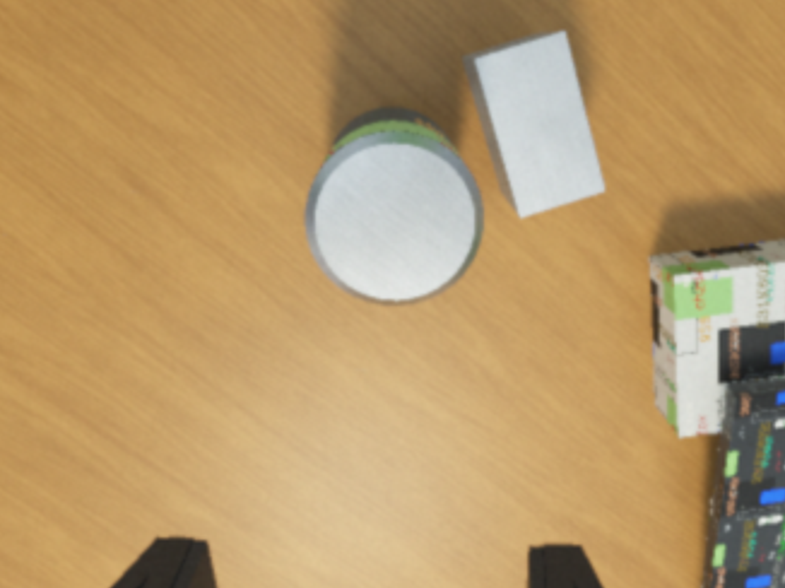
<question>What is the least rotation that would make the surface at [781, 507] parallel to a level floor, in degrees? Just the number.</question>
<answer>15</answer>
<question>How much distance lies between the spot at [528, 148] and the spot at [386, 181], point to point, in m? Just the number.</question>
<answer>0.09</answer>
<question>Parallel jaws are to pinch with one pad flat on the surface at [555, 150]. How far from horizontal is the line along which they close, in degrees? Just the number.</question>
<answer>90</answer>
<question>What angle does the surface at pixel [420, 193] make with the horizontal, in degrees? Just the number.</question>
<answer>0</answer>
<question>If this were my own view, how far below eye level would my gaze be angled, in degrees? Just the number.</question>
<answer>72</answer>
